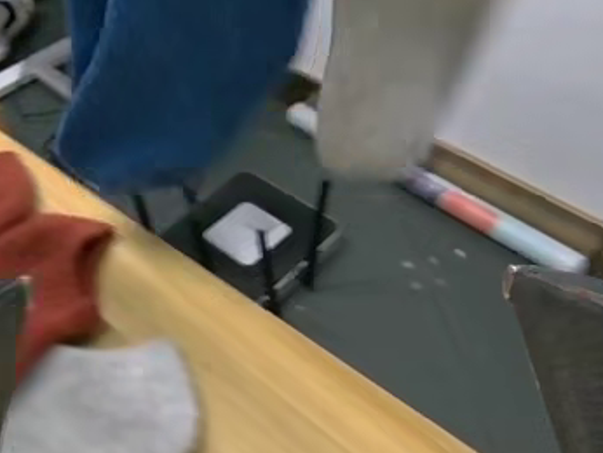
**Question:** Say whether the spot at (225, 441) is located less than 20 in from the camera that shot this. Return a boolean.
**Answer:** true

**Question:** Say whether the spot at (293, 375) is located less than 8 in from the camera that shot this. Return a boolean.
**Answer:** false

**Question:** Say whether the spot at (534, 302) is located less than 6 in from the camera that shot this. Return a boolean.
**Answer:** true

